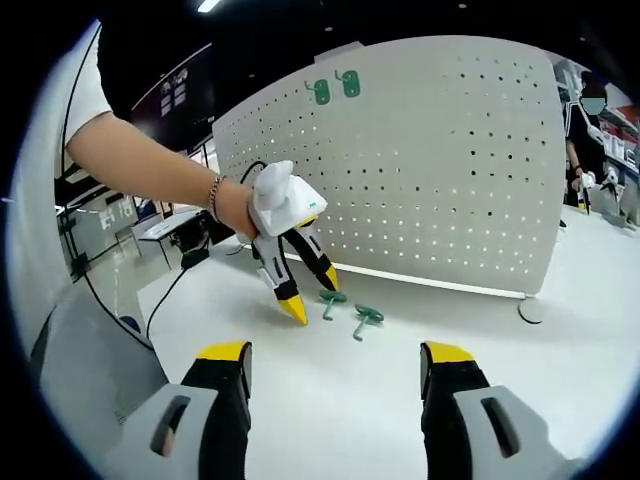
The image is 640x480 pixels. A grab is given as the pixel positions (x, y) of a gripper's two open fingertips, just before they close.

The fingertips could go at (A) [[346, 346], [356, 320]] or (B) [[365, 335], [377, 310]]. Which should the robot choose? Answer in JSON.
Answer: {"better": "B", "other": "slips"}

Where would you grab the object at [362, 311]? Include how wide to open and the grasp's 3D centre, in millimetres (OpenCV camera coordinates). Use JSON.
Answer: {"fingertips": [[360, 338], [365, 303]], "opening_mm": 67, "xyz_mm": [41, 99, 270]}

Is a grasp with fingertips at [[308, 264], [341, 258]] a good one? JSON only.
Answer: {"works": false, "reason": "finger_hits_object"}

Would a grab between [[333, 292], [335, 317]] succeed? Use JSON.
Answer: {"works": false, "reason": "finger_hits_object"}

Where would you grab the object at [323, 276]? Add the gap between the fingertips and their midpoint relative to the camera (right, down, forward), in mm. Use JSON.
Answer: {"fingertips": [[283, 265], [340, 256]], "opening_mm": 90, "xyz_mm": [-31, 23, 320]}

